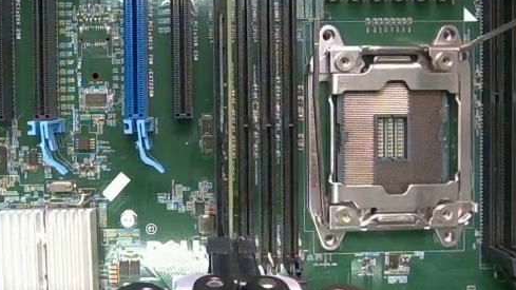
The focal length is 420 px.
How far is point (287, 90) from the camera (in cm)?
19.1
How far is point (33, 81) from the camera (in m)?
0.185
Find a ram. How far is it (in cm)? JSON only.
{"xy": [230, 95], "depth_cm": 18.8}
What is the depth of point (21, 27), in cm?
19.0
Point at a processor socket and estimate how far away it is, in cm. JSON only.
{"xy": [392, 132], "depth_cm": 19.1}
